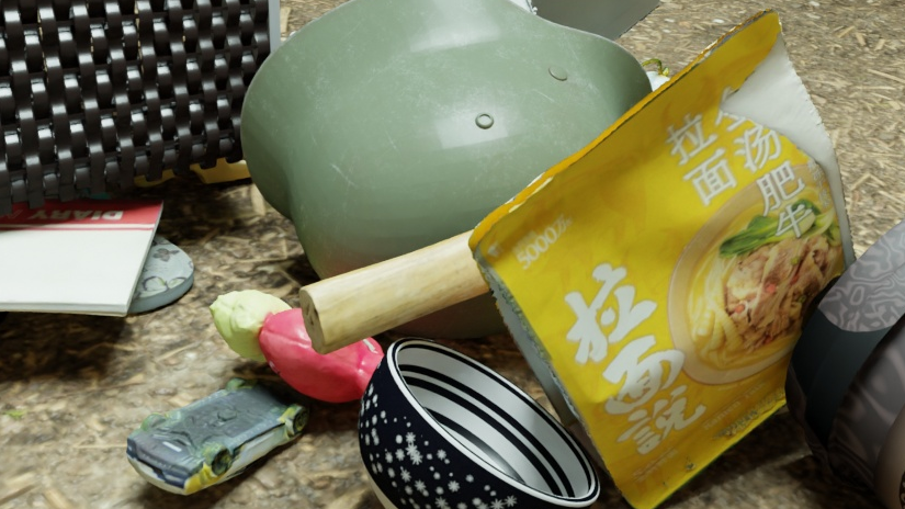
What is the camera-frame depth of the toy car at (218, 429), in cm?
52.6
